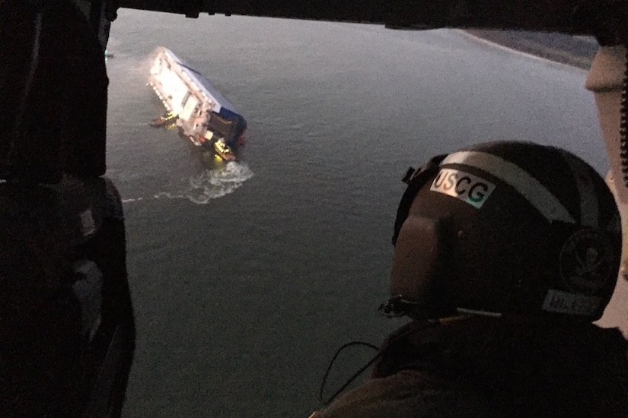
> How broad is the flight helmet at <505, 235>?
10.8 inches
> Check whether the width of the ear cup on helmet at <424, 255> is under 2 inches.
no
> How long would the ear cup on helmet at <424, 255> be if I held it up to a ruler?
4.4 inches
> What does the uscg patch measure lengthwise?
2.9 inches
